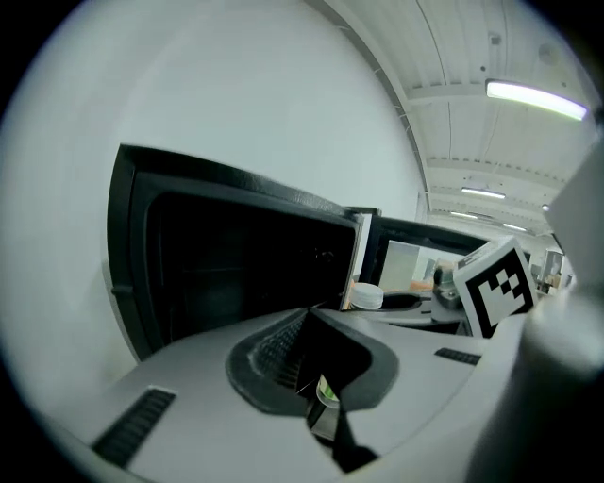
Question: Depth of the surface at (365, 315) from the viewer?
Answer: Approx. 12.7 centimeters

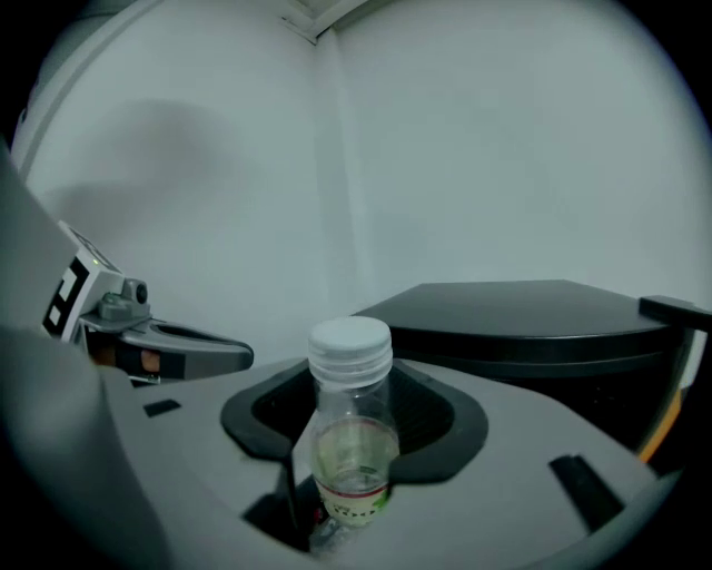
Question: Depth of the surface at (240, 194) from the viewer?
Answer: Approx. 37.9 centimeters

